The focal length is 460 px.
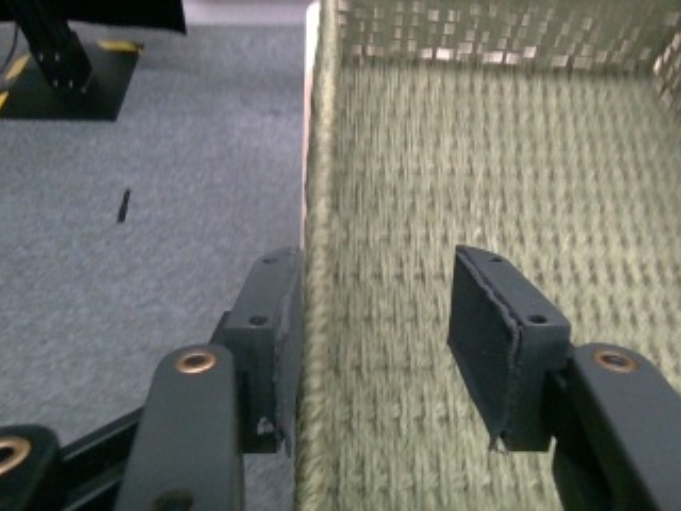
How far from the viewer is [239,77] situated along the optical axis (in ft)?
4.156

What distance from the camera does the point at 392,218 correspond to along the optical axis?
274 millimetres

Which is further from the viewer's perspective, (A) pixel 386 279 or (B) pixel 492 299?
(A) pixel 386 279

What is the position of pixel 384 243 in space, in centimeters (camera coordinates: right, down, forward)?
(2.5, -0.7, 26.4)

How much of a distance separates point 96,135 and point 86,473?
1.246 meters

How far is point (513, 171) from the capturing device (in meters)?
0.298

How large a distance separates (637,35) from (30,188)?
45.25 inches

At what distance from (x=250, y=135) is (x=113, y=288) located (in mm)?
491

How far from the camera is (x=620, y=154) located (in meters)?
0.310

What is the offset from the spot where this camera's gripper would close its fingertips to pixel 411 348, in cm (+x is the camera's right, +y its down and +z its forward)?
(2.8, 3.9, 12.0)

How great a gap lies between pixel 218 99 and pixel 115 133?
10.66 inches

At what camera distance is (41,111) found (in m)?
1.152

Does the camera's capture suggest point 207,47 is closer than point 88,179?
No

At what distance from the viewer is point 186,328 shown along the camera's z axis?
876 millimetres

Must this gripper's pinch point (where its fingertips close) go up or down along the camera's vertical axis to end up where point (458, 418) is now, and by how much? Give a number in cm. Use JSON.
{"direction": "down", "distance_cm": 6.9}

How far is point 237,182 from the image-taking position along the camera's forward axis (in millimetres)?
1068

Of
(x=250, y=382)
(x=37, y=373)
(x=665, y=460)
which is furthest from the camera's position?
(x=37, y=373)

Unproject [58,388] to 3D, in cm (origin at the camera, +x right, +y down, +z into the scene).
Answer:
(-49.8, 23.5, 80.4)

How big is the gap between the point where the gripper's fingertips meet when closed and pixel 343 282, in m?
0.136

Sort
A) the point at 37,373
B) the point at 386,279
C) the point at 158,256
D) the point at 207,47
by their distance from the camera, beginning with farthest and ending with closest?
the point at 207,47, the point at 158,256, the point at 37,373, the point at 386,279

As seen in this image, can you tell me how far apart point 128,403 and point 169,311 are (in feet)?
0.590

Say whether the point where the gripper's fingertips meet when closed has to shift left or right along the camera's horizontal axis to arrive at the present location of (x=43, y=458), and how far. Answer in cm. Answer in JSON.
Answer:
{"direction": "left", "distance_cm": 4.4}

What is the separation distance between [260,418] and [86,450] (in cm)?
2.7

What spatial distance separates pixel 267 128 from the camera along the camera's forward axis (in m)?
1.164

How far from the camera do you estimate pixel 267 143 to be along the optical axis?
1.138 m

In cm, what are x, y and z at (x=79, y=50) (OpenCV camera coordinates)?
(-69.2, -54.5, 120.8)

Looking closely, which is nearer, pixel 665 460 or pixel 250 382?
pixel 665 460
